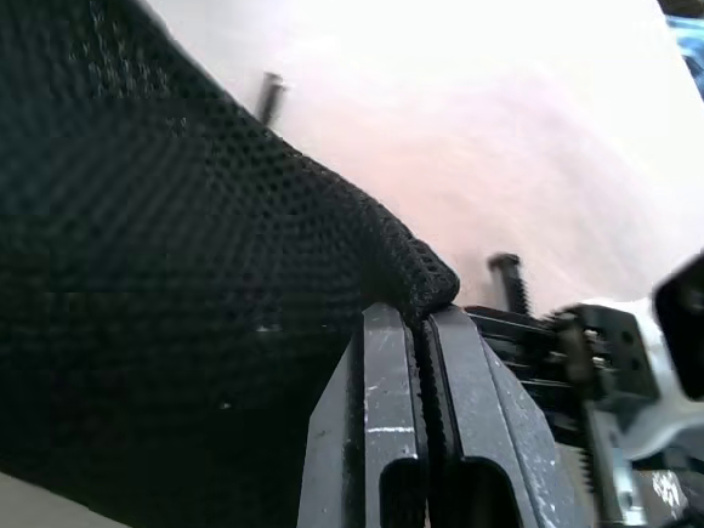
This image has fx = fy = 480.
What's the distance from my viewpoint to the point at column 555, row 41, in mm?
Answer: Approx. 338 millimetres.
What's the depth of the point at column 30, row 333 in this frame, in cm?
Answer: Approx. 8 centimetres.
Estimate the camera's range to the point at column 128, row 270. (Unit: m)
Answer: Approx. 0.09 metres.
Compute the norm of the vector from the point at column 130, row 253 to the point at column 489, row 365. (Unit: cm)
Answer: Approx. 7 centimetres.
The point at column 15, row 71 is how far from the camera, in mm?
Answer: Approx. 97 millimetres.
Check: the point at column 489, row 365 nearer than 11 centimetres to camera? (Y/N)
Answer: Y.
